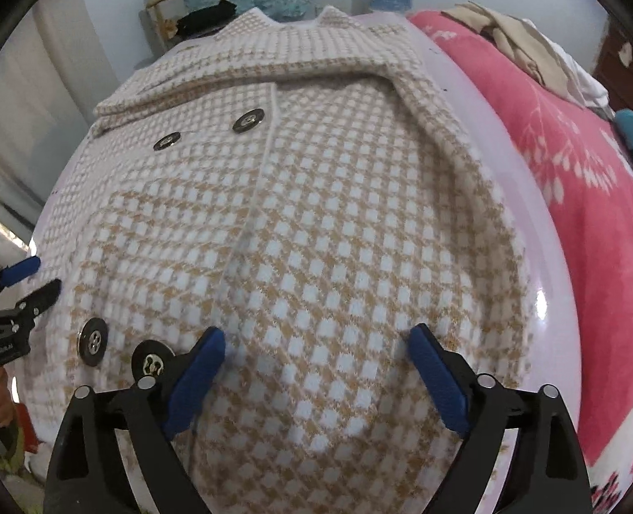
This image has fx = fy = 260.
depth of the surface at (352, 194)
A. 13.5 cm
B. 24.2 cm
A. 13.5 cm
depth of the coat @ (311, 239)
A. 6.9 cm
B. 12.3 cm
B. 12.3 cm
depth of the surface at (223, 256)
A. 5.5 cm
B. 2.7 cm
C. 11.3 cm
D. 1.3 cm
C. 11.3 cm
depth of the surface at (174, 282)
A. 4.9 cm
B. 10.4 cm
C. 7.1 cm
B. 10.4 cm
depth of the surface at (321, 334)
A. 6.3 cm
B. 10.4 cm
B. 10.4 cm
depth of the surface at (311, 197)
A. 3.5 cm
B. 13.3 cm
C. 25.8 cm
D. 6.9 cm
B. 13.3 cm
